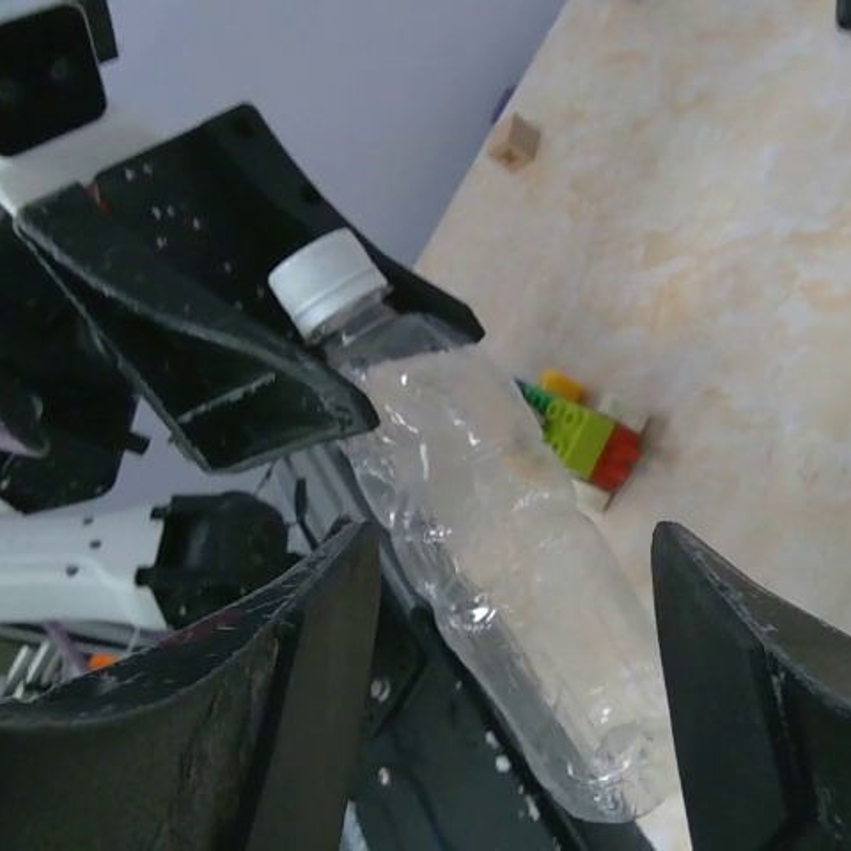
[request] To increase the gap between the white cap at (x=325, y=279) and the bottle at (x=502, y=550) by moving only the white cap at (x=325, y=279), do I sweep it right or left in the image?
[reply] left
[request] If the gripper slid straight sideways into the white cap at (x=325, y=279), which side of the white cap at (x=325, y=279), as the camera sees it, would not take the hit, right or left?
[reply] left
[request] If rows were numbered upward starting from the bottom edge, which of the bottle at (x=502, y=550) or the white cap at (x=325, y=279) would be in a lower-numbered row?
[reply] the bottle
